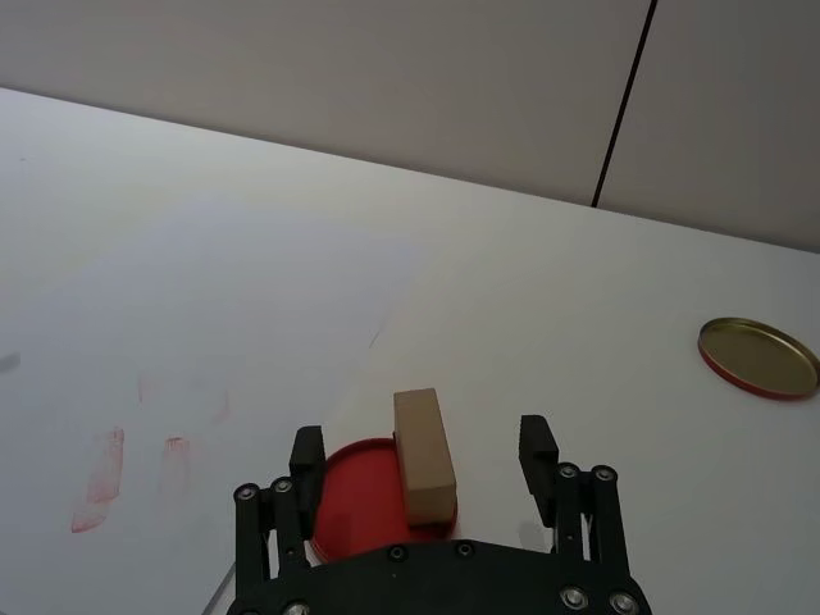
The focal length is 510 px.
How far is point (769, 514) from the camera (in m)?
0.231
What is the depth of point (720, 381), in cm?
29.5
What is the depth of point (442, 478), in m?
0.192
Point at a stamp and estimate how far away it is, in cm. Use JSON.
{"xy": [423, 455], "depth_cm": 20.0}
